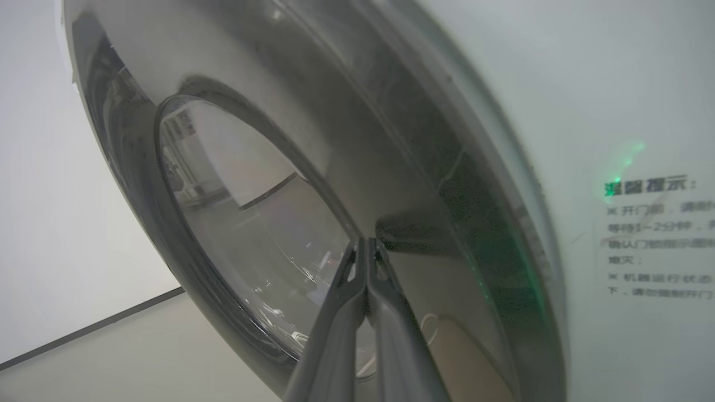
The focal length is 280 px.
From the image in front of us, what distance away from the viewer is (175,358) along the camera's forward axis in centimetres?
80.1
